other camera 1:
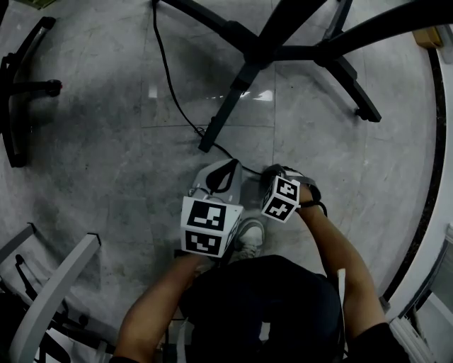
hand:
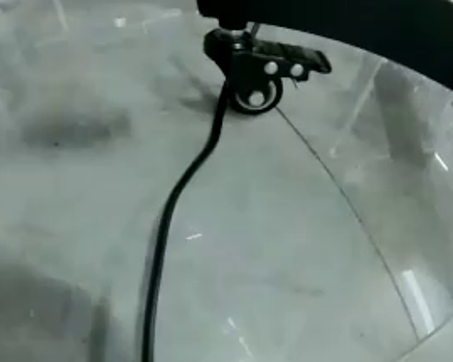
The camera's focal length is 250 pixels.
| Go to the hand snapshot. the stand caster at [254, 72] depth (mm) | 164 |
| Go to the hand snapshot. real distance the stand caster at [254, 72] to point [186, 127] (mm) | 55 |
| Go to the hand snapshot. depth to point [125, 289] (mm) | 99 |
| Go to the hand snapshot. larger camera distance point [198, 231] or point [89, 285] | point [198, 231] |
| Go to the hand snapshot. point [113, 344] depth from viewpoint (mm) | 82 |
